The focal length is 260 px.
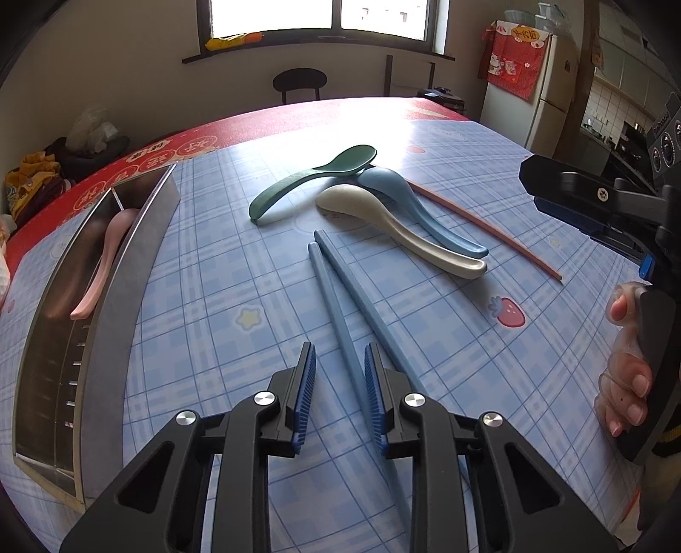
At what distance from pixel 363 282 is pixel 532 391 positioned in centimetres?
12.7

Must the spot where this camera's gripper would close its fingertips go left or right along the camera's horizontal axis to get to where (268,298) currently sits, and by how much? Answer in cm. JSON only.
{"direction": "left", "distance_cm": 4.2}

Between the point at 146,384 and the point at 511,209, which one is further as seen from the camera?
the point at 511,209

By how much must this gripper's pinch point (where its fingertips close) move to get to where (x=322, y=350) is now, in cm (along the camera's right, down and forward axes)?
(-0.8, 0.0, 0.3)

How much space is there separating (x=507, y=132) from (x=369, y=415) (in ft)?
6.199

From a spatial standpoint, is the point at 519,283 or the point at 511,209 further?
the point at 511,209

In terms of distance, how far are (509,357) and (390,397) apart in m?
0.097

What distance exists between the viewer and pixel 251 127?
1.213ft

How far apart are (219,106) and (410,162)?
1089 mm

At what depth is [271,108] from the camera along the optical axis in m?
0.453

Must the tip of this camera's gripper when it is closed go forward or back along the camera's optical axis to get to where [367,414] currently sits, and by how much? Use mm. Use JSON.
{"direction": "back", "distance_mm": 19}

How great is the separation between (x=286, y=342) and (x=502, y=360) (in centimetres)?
12.4

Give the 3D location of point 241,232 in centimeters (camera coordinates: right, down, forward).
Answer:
(-7.5, -4.0, 19.2)

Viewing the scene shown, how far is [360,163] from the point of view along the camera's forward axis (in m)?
0.239

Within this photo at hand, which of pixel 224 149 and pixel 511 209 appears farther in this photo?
pixel 224 149

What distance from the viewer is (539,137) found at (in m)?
1.091

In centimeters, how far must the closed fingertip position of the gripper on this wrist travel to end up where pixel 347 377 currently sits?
1.4

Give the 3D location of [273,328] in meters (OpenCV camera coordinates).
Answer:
(-0.036, 0.025, 0.141)

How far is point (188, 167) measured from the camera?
278 millimetres

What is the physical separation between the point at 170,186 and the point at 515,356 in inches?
12.02

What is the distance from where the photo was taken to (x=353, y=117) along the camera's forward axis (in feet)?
1.301

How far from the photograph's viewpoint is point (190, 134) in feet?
1.249

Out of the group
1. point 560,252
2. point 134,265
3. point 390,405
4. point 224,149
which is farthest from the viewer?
point 224,149

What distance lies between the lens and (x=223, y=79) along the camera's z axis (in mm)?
807

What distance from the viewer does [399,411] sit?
0.075m

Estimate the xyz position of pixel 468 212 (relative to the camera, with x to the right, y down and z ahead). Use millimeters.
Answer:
(115, -63, 207)

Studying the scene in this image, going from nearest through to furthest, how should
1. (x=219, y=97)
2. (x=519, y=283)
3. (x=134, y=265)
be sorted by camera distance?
(x=134, y=265)
(x=519, y=283)
(x=219, y=97)
